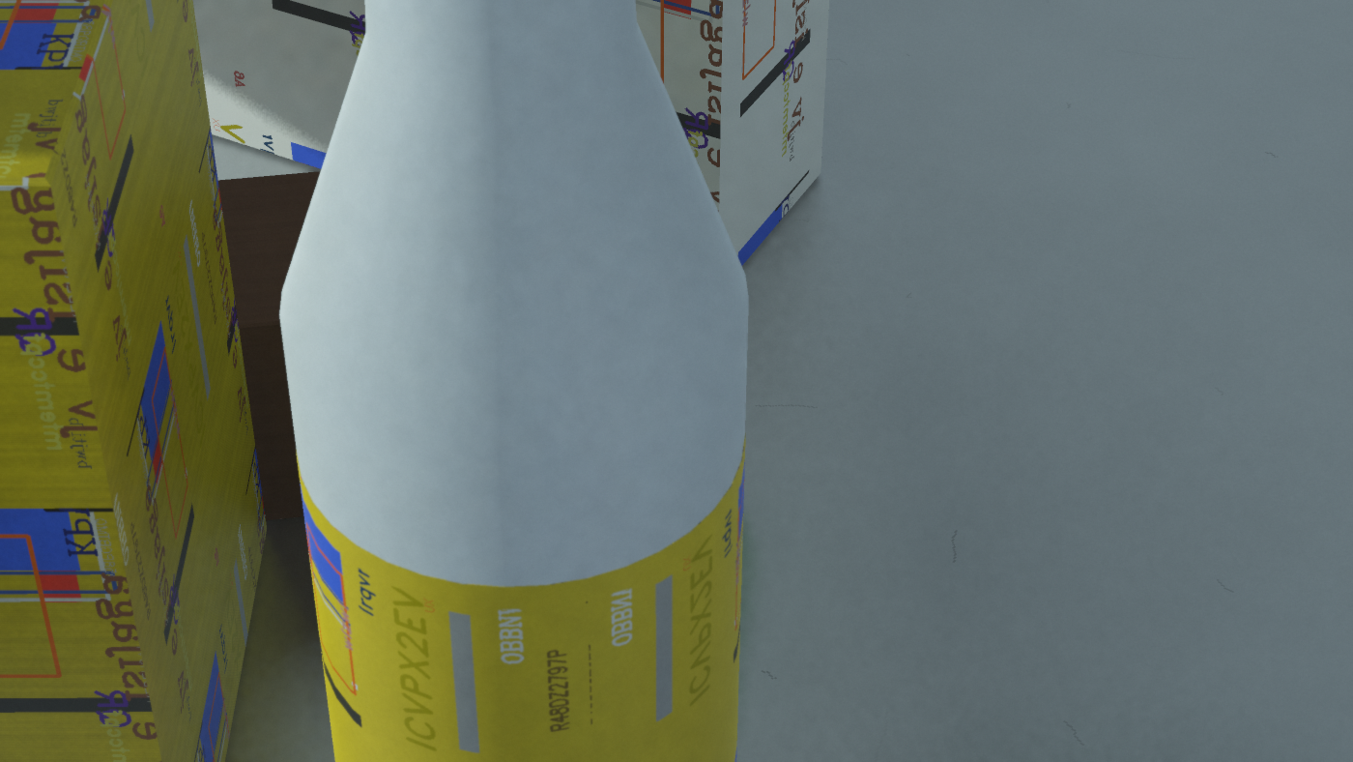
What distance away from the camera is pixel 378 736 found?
0.330 meters

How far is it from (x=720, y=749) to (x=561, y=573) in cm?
5.7

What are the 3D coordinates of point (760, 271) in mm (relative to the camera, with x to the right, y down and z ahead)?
(19, -25, 547)

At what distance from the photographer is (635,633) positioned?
314 millimetres

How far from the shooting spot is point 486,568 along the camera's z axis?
0.301m

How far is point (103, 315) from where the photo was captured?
0.338 meters

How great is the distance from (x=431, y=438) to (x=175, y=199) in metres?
0.117

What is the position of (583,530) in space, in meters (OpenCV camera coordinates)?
(-0.011, 0.018, 0.299)

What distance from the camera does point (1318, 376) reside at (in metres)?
0.518

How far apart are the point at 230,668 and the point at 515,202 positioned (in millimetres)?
185

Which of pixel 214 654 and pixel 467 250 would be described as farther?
pixel 214 654

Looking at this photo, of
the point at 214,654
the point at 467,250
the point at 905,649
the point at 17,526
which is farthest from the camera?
the point at 905,649

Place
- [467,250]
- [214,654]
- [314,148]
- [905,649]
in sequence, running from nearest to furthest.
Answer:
[467,250], [214,654], [905,649], [314,148]

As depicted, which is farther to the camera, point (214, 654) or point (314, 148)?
point (314, 148)

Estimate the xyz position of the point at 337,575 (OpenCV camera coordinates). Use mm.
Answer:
(-44, 25, 317)

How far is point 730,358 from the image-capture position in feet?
0.993

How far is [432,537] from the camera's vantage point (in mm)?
299

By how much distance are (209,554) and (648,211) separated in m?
0.159

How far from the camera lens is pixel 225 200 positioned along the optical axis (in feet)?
1.580

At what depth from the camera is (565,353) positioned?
285 millimetres

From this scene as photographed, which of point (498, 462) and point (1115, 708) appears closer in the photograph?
point (498, 462)

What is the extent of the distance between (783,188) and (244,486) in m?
0.161

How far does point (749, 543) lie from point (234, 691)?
104 mm
